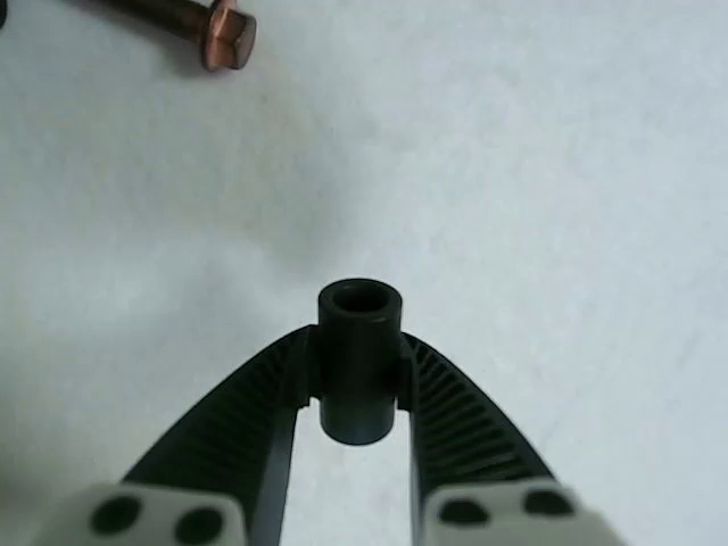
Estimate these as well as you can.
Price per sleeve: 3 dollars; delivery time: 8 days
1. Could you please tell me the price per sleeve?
3 dollars
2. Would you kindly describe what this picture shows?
A gripper with two dark ribbed fingers holds a small black hollow cylinder above a pale surface, with a copper-coloured bolt partly in view at the top left.
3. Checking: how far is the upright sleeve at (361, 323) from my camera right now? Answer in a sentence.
It's about 111 millimetres away.
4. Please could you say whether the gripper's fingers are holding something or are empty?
Holding something
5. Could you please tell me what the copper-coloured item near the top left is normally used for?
Fastening parts together
